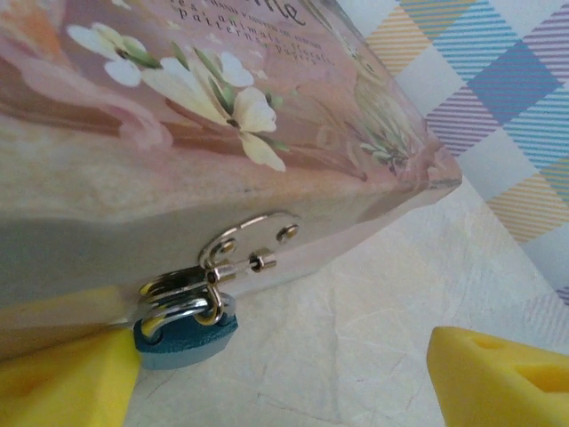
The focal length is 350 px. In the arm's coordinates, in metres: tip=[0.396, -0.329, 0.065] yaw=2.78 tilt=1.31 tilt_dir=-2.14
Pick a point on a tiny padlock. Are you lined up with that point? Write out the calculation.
Tiny padlock: at (182, 342)
Going straight down, the gripper lands at: (203, 391)
Offset right in the image ~ -0.023 m
Offset up in the image ~ -0.001 m
Image right, in the arm's axes = (cos(yaw), sin(yaw)) = (cos(2.78), sin(2.78)) = (-0.935, 0.354)
Image up, in the arm's axes = (-sin(yaw), cos(yaw)) = (-0.354, -0.935)
Move = offset right * image right + offset up * image up = -0.023 * (-0.935, 0.354) + (-0.001) * (-0.354, -0.935) = (0.022, -0.007) m
Goal = tip + move = (0.396, -0.329) + (0.022, -0.007) = (0.418, -0.336) m
Distance to move = sqrt(0.022**2 + (-0.007)**2) = 0.023 m
Lined up (within 0.02 m)? 0.023 >= 0.02, so no
